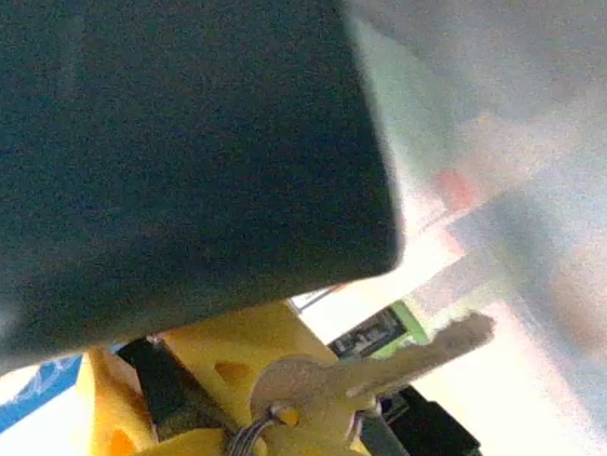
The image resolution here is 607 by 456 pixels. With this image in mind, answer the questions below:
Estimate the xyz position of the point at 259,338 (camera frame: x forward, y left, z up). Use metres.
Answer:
(0.104, 0.008, -0.020)

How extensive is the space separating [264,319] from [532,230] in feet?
0.22

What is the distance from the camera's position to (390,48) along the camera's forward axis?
0.486 feet

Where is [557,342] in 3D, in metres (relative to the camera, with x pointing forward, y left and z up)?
(0.175, -0.073, -0.033)

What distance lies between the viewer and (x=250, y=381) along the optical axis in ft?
0.33

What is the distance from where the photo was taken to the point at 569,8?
7.9 centimetres

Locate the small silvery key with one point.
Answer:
[390,361]

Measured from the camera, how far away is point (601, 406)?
0.571 ft

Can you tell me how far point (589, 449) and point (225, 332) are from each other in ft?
0.60

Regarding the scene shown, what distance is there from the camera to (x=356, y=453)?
3.21 inches

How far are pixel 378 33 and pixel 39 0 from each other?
107 mm

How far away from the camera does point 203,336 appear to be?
101mm

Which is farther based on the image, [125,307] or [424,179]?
[424,179]

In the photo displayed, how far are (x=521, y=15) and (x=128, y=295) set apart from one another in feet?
0.23

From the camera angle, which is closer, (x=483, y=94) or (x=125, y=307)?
(x=125, y=307)

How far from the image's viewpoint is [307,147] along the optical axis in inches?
2.70

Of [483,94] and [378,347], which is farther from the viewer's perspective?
[378,347]

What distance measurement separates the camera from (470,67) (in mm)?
115
